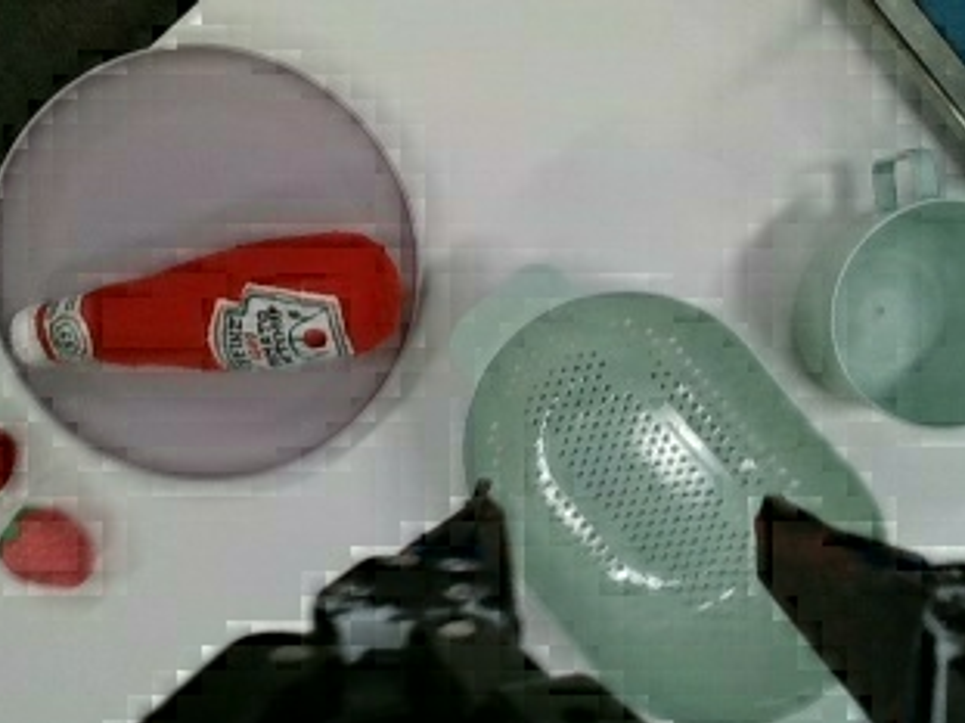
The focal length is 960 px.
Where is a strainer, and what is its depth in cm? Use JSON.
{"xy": [637, 429], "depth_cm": 53.4}
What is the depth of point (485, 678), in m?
0.097
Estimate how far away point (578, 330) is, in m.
0.531
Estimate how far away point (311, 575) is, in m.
0.568
